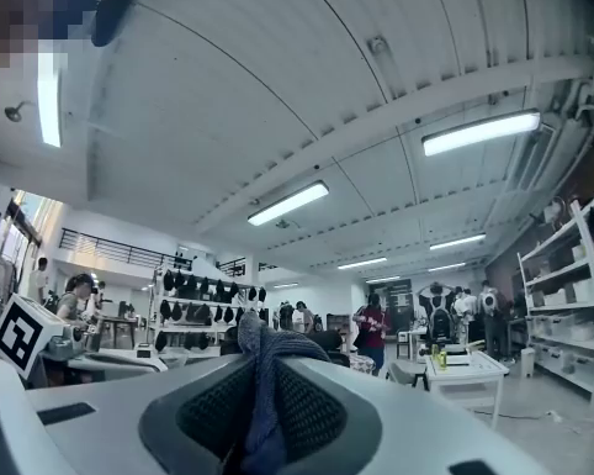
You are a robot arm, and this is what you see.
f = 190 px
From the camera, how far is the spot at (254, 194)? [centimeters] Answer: 236.4 centimeters
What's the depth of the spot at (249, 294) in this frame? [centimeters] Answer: 340.7 centimeters
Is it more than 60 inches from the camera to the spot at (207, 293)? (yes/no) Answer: yes
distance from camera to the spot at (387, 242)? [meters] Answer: 4.584 meters
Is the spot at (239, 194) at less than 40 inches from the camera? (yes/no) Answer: no
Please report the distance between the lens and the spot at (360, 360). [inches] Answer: 83.9 inches
